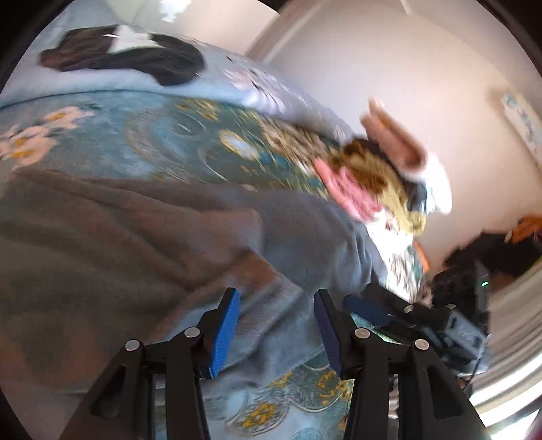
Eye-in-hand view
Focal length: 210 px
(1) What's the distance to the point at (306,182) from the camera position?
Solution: 0.389 m
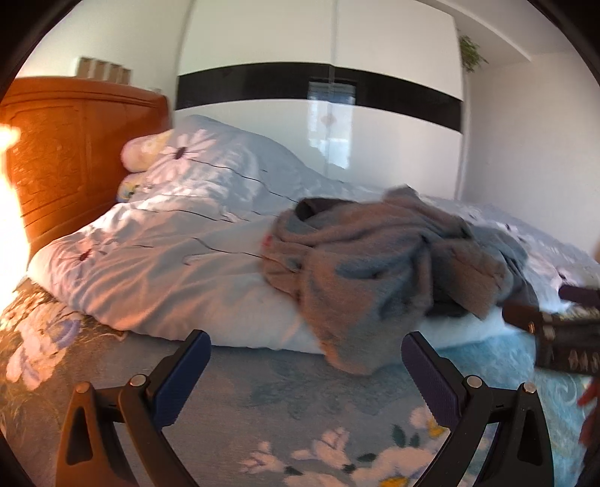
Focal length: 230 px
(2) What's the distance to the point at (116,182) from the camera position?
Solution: 0.503 m
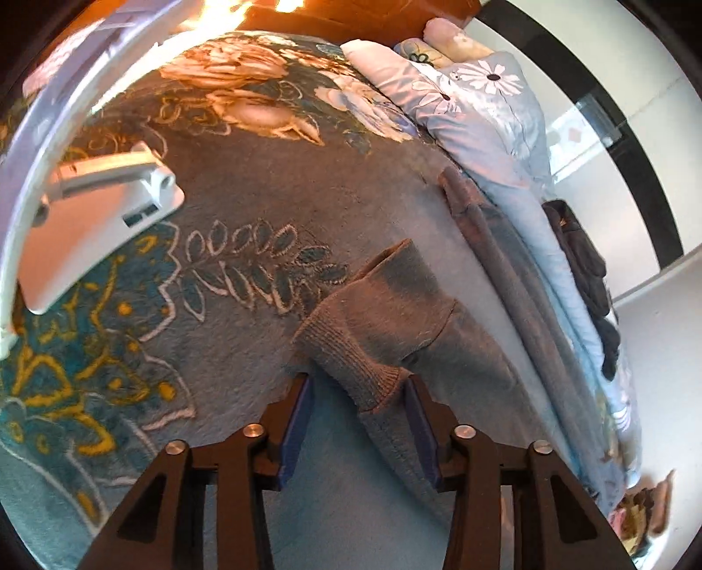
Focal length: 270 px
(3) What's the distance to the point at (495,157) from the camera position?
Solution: 0.361 m
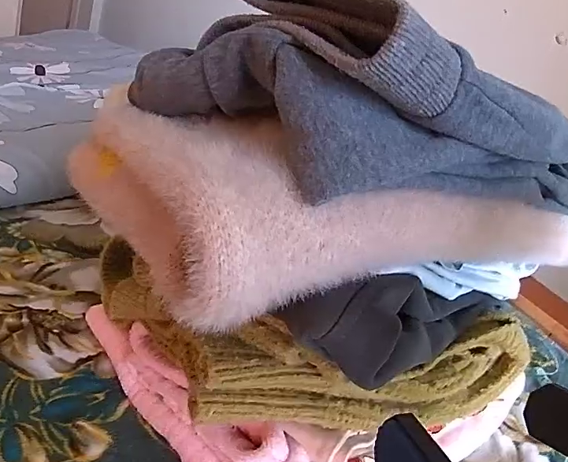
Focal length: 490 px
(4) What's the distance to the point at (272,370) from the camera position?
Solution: 0.218 m
